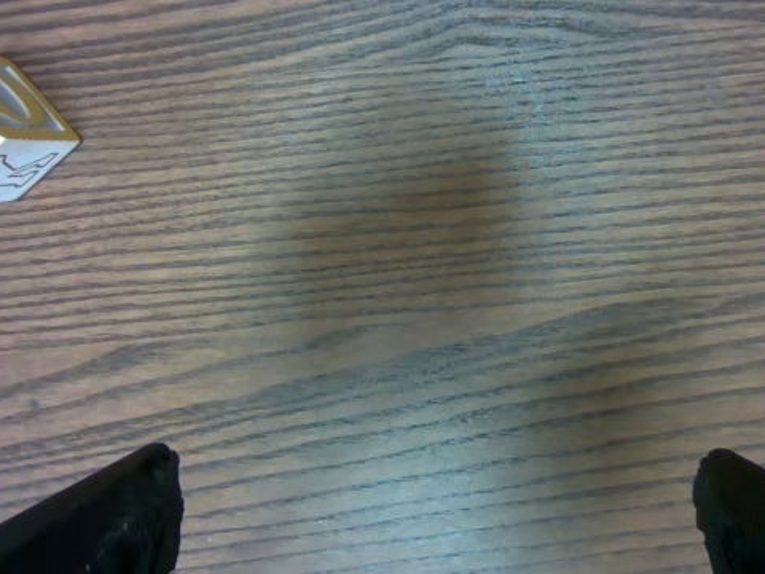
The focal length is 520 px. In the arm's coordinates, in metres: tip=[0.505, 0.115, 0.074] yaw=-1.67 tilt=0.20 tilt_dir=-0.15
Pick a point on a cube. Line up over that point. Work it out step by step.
Cube: pixel (10, 136)
Going straight down, the gripper lands at: (448, 339)
Error right in the image ≈ -0.113 m
Error up in the image ≈ 0.061 m
Image right, in the arm's axes = (cos(yaw), sin(yaw)) = (cos(-1.67), sin(-1.67)) = (-0.099, -0.995)
Image up, in the arm's axes = (-sin(yaw), cos(yaw)) = (0.995, -0.099)
Move = error right · image right + error up · image up = -0.113 · (-0.099, -0.995) + 0.061 · (0.995, -0.099) = (0.072, 0.106) m
Target = tip + move = (0.505, 0.115) + (0.072, 0.106) = (0.577, 0.221) m
Length of the move = √(0.072² + 0.106²) = 0.128 m
Already lined up (within 0.02 m)? 0.128 ≥ 0.02, so no
